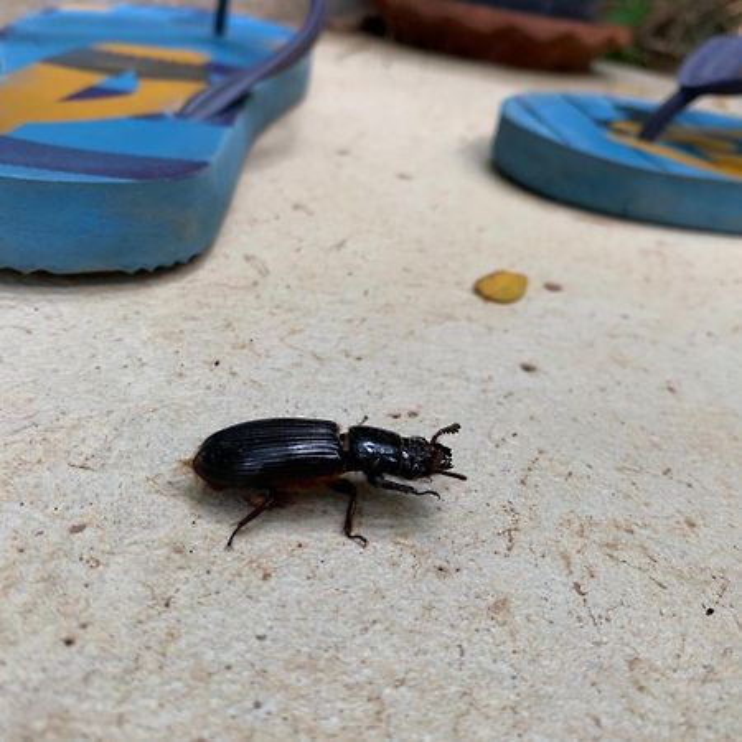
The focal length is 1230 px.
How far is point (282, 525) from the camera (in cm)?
16.4
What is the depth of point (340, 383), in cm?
19.6
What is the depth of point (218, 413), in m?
0.183
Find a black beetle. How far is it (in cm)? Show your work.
Position in the image: (319, 460)
Edges: (193, 460), (450, 460)
Span in pixels = 450 - 193 = 257 px
Real span: about 3.4 cm
Distance from the camera = focal length * real span / span in pixels = 1230 * 3.4 / 257 = 16.3 cm
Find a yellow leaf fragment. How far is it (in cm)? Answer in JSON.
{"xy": [502, 287], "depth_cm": 23.9}
